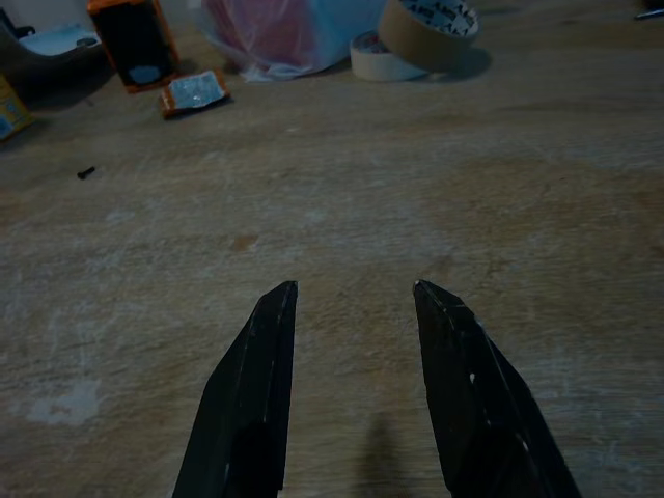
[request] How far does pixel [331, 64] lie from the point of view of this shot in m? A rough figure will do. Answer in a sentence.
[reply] The distance from the camera to pixel [331, 64] comes out to 0.41 meters.
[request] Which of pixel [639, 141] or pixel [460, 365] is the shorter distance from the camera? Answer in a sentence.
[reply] Between pixel [639, 141] and pixel [460, 365], the one closer to the camera is pixel [460, 365].
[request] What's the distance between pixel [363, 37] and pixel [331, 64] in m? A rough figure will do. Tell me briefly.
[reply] The distance from pixel [363, 37] to pixel [331, 64] is 0.04 meters.
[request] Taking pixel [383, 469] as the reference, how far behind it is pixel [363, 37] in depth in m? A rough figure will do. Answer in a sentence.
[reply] Pixel [363, 37] sits deeper in the scene than pixel [383, 469], by 0.25 meters.
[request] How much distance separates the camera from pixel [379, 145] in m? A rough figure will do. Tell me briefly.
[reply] In camera coordinates, pixel [379, 145] has a depth of 0.29 meters.
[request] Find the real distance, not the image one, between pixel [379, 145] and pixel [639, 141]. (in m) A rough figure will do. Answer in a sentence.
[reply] Measured in 3D, the distance from pixel [379, 145] to pixel [639, 141] is 0.16 meters.
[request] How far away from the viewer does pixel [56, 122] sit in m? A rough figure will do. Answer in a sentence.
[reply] Relative to the camera, pixel [56, 122] sits at a depth of 0.43 meters.
